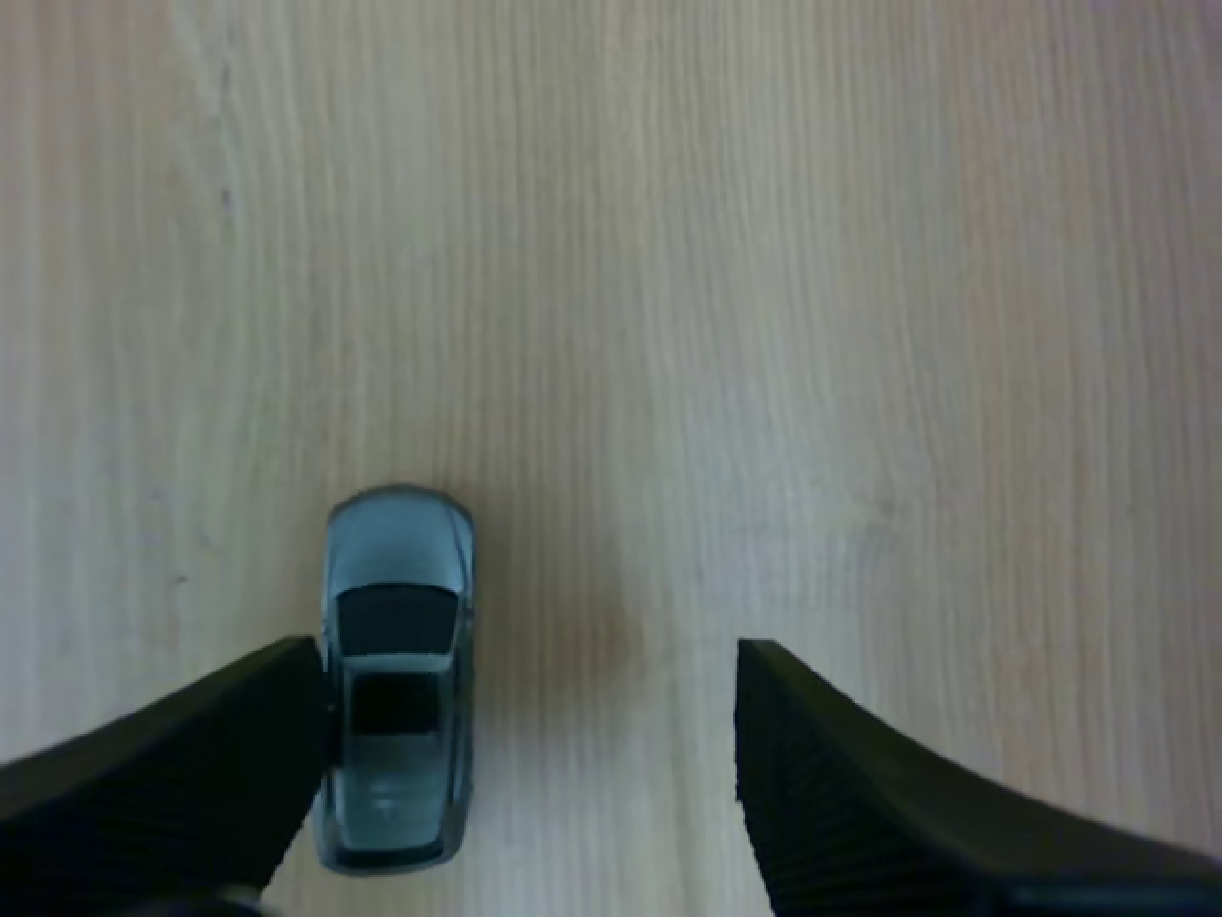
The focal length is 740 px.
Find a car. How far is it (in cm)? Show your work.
Location: (392, 801)
Opposite edges: (388, 872), (407, 486)
Apparent size = √((407 - 388)² + (872 - 486)²) = 386 px
Actual size ≈ 6.7 cm
Depth = focal length × actual size / apparent size = 740 × 6.7 / 386 = 12.8 cm
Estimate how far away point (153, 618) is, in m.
0.134
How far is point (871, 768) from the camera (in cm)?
7.2
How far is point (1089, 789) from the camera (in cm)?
17.1
